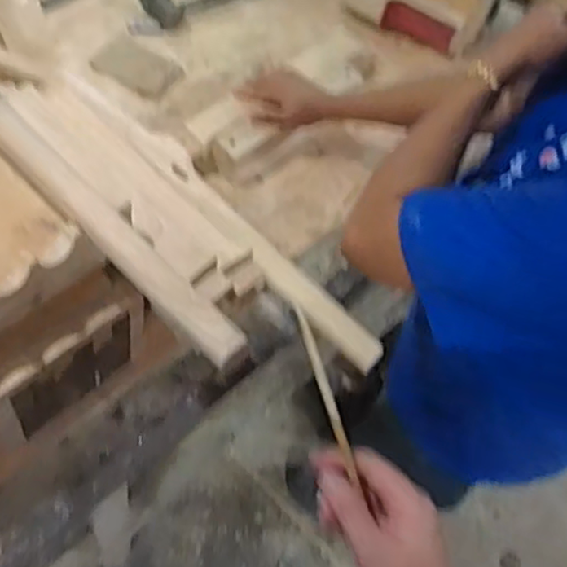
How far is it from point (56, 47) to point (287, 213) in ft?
1.736

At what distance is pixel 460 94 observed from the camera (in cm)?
62.9

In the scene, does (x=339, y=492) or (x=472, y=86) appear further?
(x=472, y=86)

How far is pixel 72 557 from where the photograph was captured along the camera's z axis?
3.804 ft

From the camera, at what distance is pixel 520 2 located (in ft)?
3.573

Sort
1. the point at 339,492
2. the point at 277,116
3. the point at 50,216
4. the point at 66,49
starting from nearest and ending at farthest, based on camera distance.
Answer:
the point at 339,492 < the point at 50,216 < the point at 277,116 < the point at 66,49

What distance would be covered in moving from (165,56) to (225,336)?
715 millimetres

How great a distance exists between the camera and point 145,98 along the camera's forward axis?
101.4 centimetres

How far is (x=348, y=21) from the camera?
3.919ft

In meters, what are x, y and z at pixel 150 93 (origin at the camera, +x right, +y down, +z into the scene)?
(-0.222, -0.314, 1.016)

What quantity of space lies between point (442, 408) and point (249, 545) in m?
0.769

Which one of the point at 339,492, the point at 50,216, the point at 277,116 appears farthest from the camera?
the point at 277,116

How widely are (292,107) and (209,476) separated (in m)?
0.883

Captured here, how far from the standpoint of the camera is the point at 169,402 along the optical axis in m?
0.750

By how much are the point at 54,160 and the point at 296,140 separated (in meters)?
0.485

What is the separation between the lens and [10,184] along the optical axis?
2.128 ft

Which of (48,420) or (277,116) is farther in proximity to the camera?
(277,116)

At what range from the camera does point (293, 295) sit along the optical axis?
79.6 cm

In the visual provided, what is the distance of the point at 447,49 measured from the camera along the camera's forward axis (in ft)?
3.770

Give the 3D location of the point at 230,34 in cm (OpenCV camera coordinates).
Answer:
(-9.9, -44.8, 112.9)

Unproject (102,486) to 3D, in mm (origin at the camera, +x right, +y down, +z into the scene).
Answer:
(-202, 225, 681)

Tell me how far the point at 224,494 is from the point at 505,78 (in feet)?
3.595

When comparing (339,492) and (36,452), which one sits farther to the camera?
(36,452)
